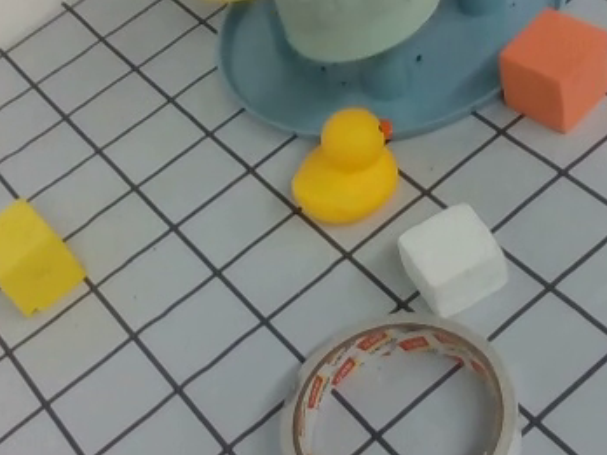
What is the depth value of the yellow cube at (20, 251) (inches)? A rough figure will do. 19
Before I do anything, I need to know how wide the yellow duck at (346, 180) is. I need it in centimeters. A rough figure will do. 4
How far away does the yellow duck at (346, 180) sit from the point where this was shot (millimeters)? 478
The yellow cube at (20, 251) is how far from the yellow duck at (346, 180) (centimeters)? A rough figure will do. 15
